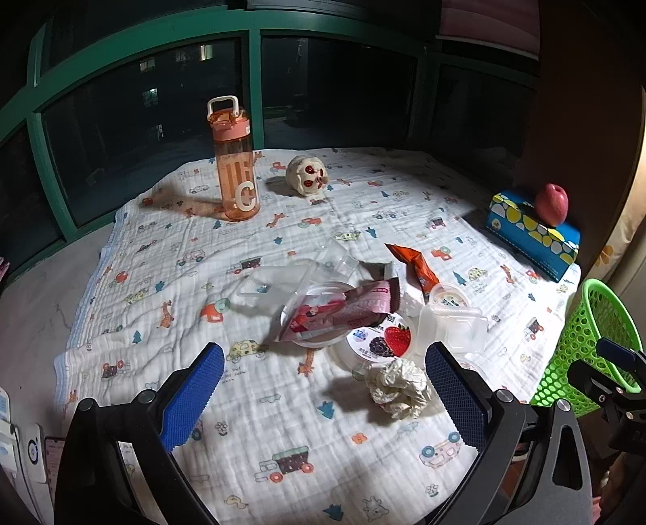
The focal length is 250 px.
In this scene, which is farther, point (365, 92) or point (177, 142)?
point (365, 92)

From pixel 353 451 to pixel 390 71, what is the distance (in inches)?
37.53

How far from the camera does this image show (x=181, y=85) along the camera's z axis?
0.396 m

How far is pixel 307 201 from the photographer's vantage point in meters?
0.510

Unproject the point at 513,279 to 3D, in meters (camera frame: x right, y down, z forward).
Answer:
(0.343, 0.009, 0.350)

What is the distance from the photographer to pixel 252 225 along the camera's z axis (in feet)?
1.455

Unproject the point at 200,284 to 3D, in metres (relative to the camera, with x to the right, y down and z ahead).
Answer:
(-0.179, 0.014, 0.334)

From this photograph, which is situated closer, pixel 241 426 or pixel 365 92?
pixel 241 426

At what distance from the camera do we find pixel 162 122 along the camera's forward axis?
17.33 inches

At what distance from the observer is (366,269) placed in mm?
365

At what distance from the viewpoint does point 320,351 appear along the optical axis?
267 mm

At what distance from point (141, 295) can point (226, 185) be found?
0.241 metres

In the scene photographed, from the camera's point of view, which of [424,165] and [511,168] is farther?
[424,165]

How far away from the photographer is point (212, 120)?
1.019 ft

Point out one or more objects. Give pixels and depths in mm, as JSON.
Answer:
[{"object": "pink wrapper", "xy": [343, 313], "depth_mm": 225}, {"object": "skull-shaped toy", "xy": [307, 176], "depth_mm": 483}, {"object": "patterned cloth", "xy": [283, 444], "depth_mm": 192}, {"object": "crumpled paper ball", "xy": [398, 388], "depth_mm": 196}, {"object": "berry yogurt lid", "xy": [382, 339], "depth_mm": 261}, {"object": "orange wrapper", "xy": [416, 263], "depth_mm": 297}]

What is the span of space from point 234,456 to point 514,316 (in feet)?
1.323

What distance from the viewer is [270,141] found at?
616 mm

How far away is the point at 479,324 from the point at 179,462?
392 millimetres
